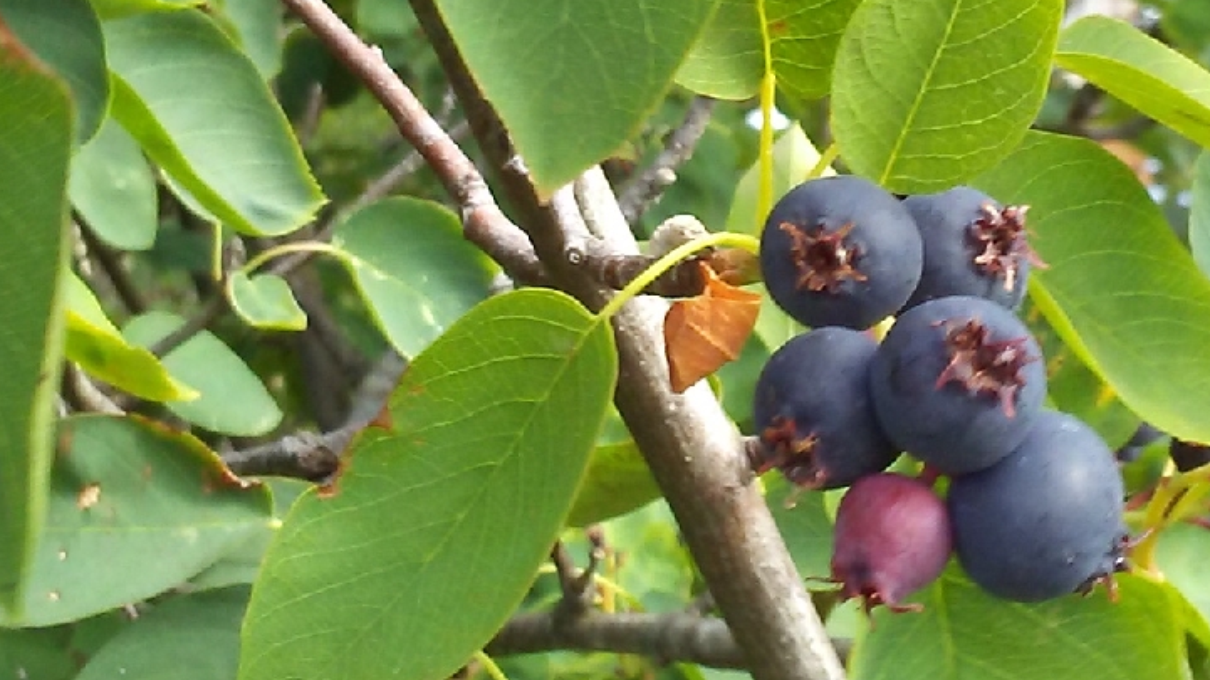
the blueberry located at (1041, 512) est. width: 1.1 centimeters
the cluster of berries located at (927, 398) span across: 2.0 centimeters
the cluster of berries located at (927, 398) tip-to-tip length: 3.2 centimeters
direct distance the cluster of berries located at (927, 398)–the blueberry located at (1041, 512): 1.1 centimeters
